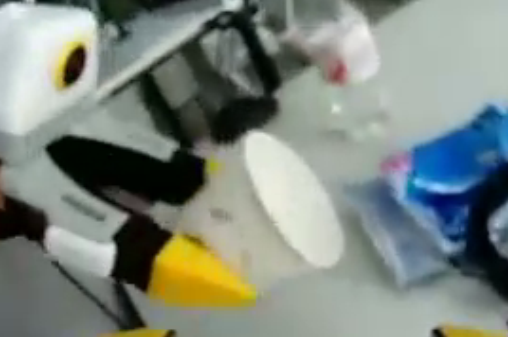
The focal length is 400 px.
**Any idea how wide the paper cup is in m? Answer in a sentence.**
The estimated width of the paper cup is 0.068 m.

